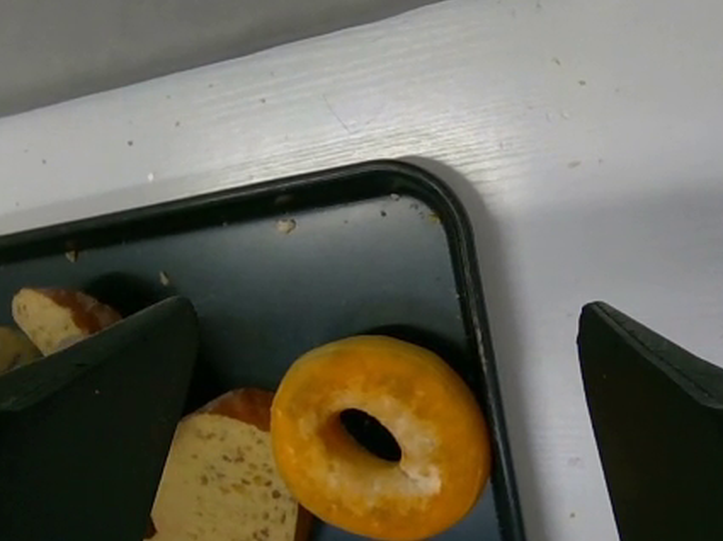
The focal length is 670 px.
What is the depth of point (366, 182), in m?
0.296
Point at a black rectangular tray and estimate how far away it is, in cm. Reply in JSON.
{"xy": [295, 264], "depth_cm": 32.3}
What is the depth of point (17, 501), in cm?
8.5
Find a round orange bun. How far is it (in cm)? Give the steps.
Location: (407, 499)
Edge pixels: (273, 407), (489, 469)
Apparent size = sqrt((489 - 273)**2 + (469 - 407)**2) = 225 px
Real size ~ 9.6 cm
Depth = focal length * real size / apparent size = 670 * 9.6 / 225 = 28.6 cm
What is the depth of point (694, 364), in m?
0.100
